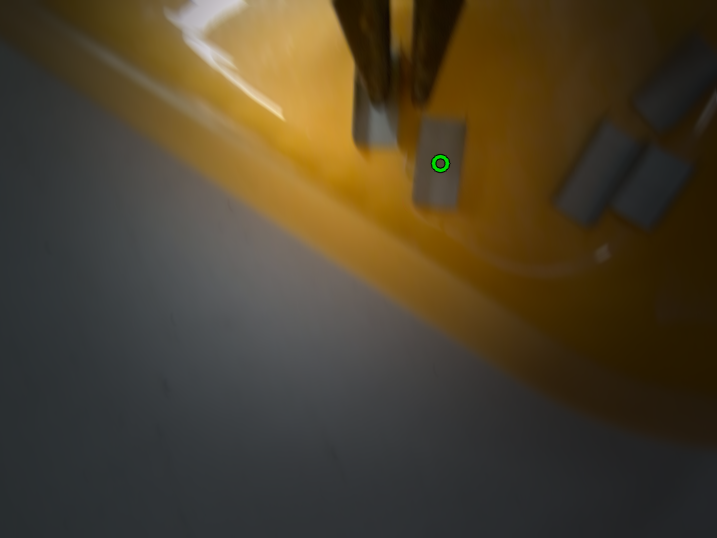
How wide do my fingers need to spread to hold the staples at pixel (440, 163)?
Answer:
Roughly 1.3 centimeters.
